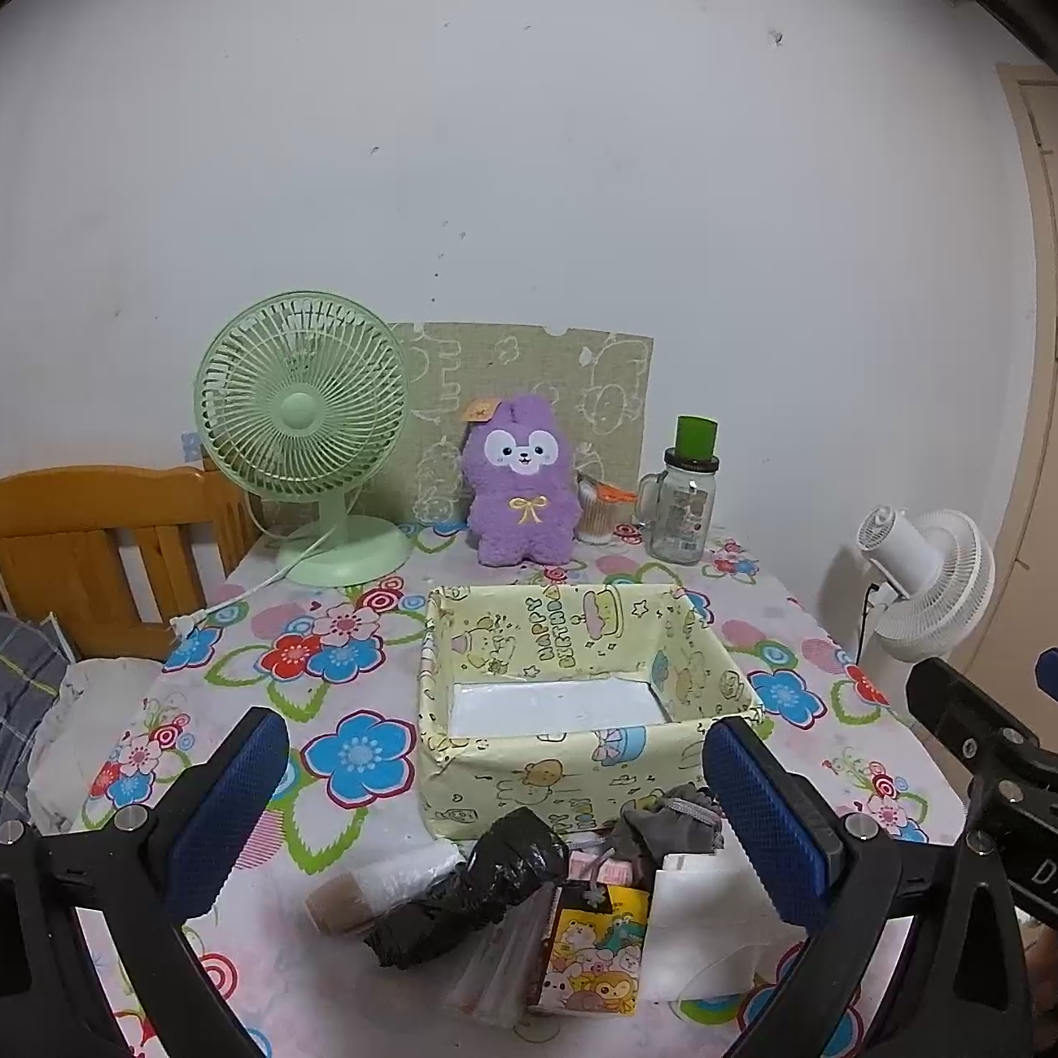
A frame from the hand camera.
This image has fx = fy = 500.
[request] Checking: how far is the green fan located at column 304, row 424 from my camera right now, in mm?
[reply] 425 millimeters
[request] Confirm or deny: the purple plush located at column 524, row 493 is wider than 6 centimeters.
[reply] yes
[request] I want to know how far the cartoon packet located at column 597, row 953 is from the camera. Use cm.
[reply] 18.7 centimeters
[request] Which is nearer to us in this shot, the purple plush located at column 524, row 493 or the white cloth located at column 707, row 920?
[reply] the white cloth
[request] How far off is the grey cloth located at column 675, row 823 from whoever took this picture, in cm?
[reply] 23.1 centimeters
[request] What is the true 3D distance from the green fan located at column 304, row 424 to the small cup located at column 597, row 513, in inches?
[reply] 15.4 inches
